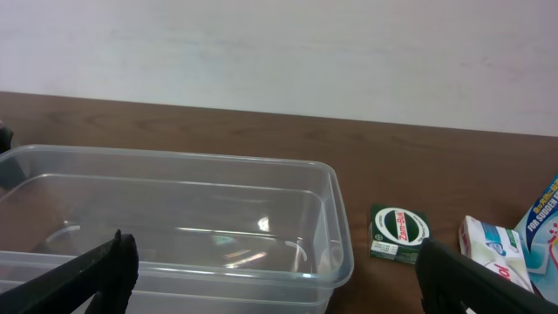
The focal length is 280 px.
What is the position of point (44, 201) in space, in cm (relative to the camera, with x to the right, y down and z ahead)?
(-24.5, 4.8, 29.5)

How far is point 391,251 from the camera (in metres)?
0.29

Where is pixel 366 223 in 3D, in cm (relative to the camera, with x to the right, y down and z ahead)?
(10.8, 8.1, 33.9)

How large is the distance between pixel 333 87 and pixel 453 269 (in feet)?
1.68

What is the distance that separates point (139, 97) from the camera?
2.084 feet

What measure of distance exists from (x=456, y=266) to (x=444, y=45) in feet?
1.74

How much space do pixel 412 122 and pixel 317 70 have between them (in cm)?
22.1

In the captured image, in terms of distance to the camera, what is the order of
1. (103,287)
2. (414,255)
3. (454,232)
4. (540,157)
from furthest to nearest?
(540,157), (454,232), (414,255), (103,287)

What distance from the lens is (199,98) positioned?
61.5cm

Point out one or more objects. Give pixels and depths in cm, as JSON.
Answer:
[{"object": "green box", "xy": [398, 235], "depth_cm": 29.3}, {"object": "blue box", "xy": [545, 228], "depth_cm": 27.5}, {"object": "white box", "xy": [497, 249], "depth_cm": 27.2}]

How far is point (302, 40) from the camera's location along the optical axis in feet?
1.71

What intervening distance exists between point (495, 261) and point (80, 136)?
24.21 inches

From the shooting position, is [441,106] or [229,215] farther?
[441,106]

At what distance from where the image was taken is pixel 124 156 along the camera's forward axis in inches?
10.67

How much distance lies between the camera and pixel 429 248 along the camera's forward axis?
88 millimetres

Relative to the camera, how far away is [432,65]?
511 mm

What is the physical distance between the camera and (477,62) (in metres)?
0.50

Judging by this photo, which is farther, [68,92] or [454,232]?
[68,92]
